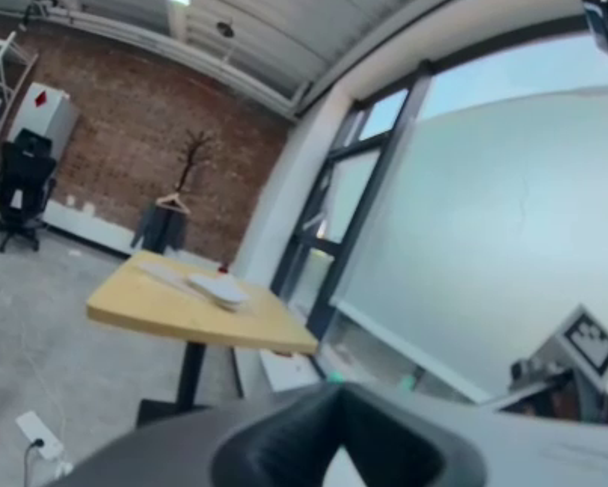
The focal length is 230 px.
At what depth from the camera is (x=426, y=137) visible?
1.178 m

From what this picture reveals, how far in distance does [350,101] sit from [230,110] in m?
1.620

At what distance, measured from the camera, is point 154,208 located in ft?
7.999

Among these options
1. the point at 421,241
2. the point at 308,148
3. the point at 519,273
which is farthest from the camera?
the point at 308,148

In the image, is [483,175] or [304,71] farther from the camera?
[304,71]

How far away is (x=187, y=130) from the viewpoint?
2685 millimetres

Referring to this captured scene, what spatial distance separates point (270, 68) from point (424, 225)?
297.0 cm

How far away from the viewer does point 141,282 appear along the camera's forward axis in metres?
0.634

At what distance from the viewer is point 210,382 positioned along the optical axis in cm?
126.8

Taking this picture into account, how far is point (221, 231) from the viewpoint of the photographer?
3.023m

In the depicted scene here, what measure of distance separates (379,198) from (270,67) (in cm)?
258.3

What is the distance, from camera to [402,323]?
0.902 m

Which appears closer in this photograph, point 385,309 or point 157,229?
point 385,309

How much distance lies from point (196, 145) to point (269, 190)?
104.2 cm

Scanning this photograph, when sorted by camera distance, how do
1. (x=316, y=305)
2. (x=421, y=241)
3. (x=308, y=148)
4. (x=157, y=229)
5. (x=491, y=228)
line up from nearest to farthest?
1. (x=491, y=228)
2. (x=421, y=241)
3. (x=316, y=305)
4. (x=308, y=148)
5. (x=157, y=229)

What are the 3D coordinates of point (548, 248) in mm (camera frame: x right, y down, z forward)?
(758, -10, 473)

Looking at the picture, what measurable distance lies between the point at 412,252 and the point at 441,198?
11.71 inches

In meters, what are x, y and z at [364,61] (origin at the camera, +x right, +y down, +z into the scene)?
(0.460, -1.596, 1.662)

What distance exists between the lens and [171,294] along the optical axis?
64.5 centimetres

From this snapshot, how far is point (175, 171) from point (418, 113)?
2.758 metres

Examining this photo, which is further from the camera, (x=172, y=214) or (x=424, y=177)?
(x=172, y=214)

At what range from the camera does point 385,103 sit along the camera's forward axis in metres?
1.907

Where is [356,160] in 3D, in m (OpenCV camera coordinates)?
(0.443, -0.732, 1.901)
